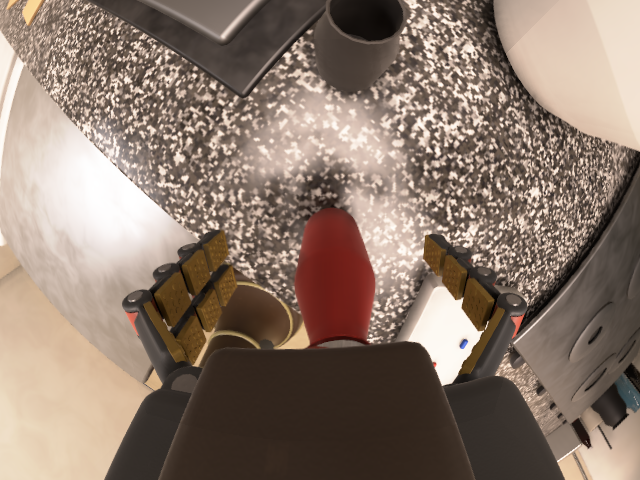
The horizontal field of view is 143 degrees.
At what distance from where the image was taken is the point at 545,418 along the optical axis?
1.715 ft

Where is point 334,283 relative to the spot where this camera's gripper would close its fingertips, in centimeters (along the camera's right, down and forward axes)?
(0.3, 1.4, -3.6)

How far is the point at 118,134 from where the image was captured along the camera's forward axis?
0.698ft

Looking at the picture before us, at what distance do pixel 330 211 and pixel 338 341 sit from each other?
148mm

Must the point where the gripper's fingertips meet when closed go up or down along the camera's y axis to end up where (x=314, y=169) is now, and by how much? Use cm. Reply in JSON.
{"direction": "up", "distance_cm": 7.4}

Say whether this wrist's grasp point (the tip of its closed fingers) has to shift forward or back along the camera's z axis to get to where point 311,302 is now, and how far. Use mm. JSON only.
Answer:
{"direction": "back", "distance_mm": 39}

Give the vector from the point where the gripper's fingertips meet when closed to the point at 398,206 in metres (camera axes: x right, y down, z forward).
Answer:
(0.073, -0.042, 0.075)

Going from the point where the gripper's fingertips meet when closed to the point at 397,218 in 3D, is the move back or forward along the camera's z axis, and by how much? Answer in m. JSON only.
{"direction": "forward", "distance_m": 0.080}

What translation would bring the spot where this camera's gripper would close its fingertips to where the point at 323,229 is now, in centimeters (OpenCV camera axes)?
(-0.2, -1.6, 2.1)

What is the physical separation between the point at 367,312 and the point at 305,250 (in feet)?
0.214

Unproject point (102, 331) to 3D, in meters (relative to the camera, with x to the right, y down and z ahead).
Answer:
(-0.477, 0.201, 0.394)

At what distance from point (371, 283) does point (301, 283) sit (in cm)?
4.1

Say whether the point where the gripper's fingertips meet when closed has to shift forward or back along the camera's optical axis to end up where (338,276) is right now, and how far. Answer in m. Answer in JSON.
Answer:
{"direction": "back", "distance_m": 0.032}

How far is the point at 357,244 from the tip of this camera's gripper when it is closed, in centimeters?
2.2

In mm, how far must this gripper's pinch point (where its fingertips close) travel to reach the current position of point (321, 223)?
42

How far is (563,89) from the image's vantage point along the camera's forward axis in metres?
0.115

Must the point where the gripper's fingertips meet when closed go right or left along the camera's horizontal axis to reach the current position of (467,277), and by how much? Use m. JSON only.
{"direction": "right", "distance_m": 0.072}

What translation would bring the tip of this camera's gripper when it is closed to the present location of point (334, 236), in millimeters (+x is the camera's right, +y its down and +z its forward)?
(5, -11, 5)

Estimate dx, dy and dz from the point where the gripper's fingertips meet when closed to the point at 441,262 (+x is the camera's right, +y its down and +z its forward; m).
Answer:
(0.068, 0.005, -0.028)

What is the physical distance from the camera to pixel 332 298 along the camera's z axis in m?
0.124
